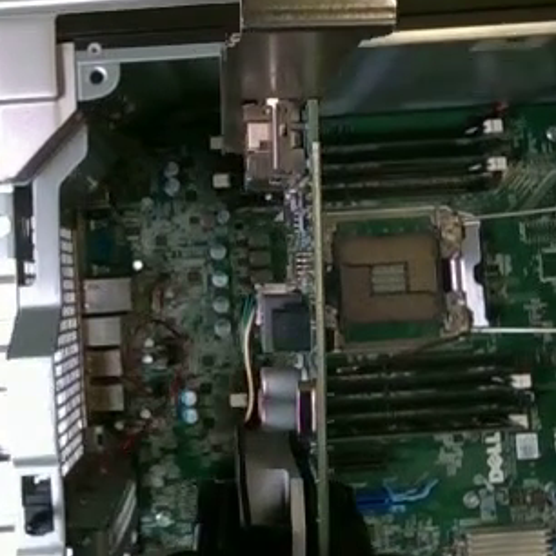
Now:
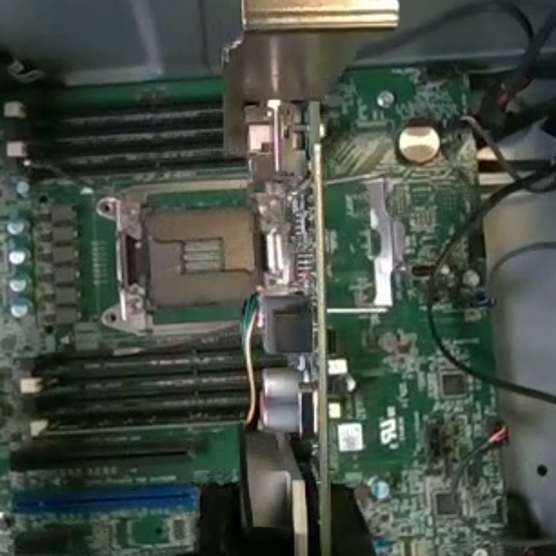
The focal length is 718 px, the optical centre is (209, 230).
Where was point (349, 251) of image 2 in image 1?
[523, 274]
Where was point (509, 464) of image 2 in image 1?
out of view
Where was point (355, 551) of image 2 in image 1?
on the gripper
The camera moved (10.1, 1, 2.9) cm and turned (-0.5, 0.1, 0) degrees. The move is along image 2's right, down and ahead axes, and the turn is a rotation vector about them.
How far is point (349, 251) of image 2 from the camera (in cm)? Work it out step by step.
Match in image 1: (523, 274)
Lens distortion: small
With the camera's turn undone = (523, 274) rotated by (0.5, -0.1, 0) degrees = (521, 268)
Shift in x = 521 - 349 = 172 px
Pixels from centre = 521 - 209 = 312 px
Depth = (focal length * move right - pixels from centre * move ahead) / shift = (718 * 10.1 - 312 * 2.9) / 172 = (7251.8 - 904.8) / 172 = 6347 / 172 = 36.9 cm
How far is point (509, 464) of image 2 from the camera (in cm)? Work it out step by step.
Match in image 1: out of view, so can't triangulate
Estimated depth ≈ 36.3 cm
